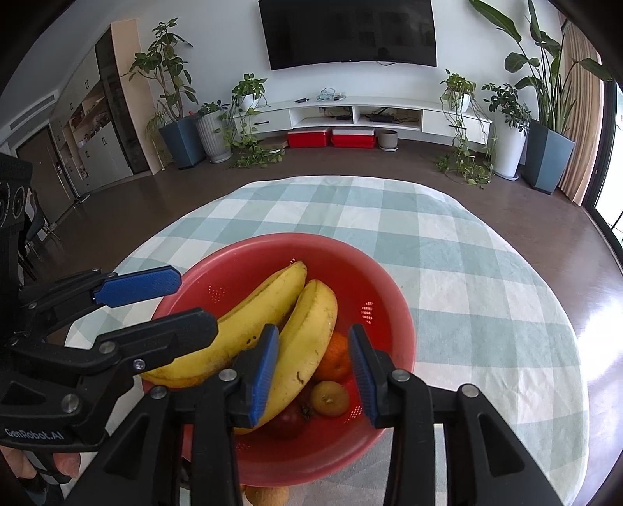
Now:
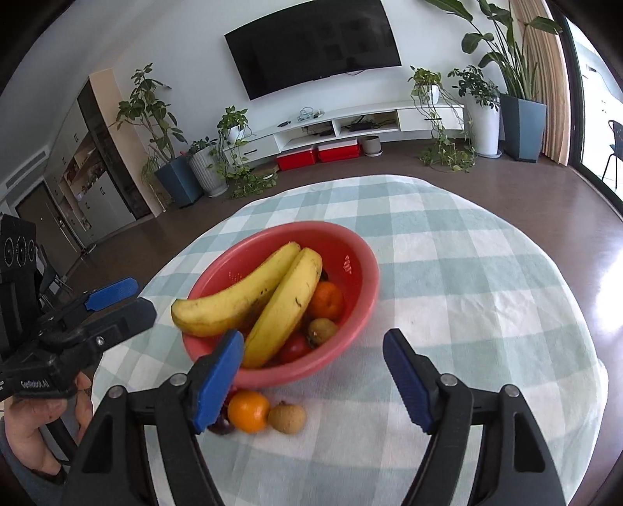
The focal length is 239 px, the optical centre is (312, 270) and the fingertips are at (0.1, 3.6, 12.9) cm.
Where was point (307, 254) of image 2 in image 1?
[319, 296]
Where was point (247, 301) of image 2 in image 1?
[228, 354]
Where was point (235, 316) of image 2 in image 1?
[209, 373]
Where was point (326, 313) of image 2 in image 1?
[332, 376]
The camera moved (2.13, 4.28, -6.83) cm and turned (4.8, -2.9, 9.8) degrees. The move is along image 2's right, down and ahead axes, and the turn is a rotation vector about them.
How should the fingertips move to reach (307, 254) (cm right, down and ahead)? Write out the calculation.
Match in image 1: (319, 296)
Lens distortion: small
With the camera's turn undone = (319, 296) rotated by (-4.8, 2.9, -9.8) degrees = (337, 314)
Disparity in y = 314 - 254 = 60 px
Pixels from centre = 314 - 270 = 44 px
Depth = (focal length * move down - pixels from centre * move ahead) / disparity = (239 * 4.28 - 44 * (-6.83)) / 60 = (1022.92 - (-300.52)) / 60 = 1323.44 / 60 = 22.1 cm
Right of the camera = (x - centre x) * depth / focal length = (307 - 312) * 22.1 / 239 = -0.5 cm
Down from the camera = (y - centre y) * depth / focal length = (254 - 270) * 22.1 / 239 = -1.5 cm
From the fingertips = (right, down, depth) - fingertips = (-0.5, -1.5, 22.1) - (0.1, 3.6, 12.9) = (-0.6, -5.1, 9.2) cm
Is that point where the fingertips would close? no
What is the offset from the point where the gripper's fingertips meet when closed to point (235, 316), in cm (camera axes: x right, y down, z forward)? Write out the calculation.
Match in image 1: (209, 373)
Lens distortion: too large to triangulate
Depth ~ 19.1 cm
Right of the camera ~ -6.5 cm
Down from the camera ~ 3.9 cm
From the fingertips = (right, down, depth) - fingertips = (-6.5, 3.9, 19.1) - (0.1, 3.6, 12.9) = (-6.6, 0.3, 6.2) cm
Is that point where the fingertips would close? no
